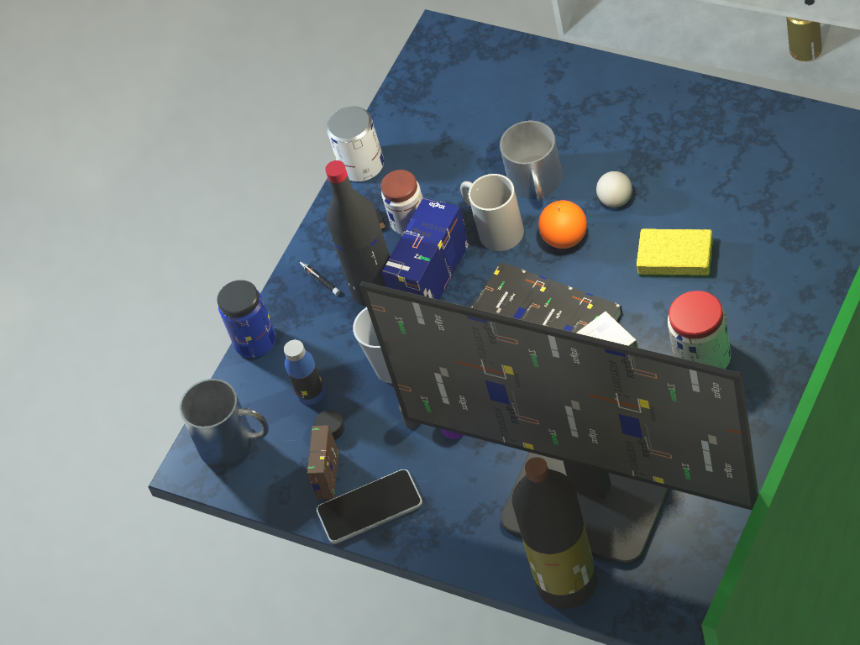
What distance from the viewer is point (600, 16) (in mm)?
5350

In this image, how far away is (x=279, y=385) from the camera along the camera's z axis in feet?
12.798

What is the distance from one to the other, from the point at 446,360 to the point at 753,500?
465 mm

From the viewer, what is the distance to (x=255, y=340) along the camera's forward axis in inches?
153.56

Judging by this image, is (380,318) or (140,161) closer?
(380,318)

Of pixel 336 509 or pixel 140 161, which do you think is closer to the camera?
pixel 336 509

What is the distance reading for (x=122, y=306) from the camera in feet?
16.872

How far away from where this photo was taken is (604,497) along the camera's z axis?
3.668 m

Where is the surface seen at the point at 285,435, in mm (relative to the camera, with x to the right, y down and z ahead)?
(-219, 171, 3845)

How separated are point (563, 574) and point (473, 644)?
107.3 cm

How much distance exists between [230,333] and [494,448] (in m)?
0.457

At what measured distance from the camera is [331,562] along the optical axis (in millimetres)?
4703

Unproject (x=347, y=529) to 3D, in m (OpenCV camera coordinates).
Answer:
(-0.121, 0.304, 3.719)

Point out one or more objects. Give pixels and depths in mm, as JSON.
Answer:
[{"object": "mug", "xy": [495, 211], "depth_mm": 3894}, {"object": "bottle", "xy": [554, 536], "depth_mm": 3426}]

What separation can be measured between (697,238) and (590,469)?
1.539 feet

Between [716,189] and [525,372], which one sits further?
[716,189]

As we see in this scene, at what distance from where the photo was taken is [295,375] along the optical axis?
12.492 ft

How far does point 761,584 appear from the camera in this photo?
3.525 m
